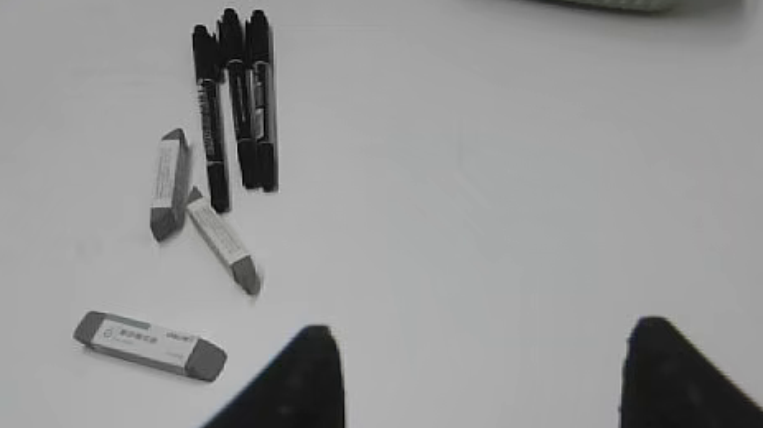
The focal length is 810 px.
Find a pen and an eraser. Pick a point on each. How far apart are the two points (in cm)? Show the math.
Pen: at (205, 50), depth ~ 46.1 cm
Eraser: at (132, 339), depth ~ 35.1 cm
Gap in the image plane ~ 14.8 cm
Depth gap = 46.1 - 35.1 = 11.0 cm
Total distance = sqrt(gap in the image plane**2 + depth gap**2) = sqrt(14.8**2 + 11.0**2) = 18.4 cm
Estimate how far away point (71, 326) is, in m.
0.365
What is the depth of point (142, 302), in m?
0.374
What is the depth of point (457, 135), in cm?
44.8
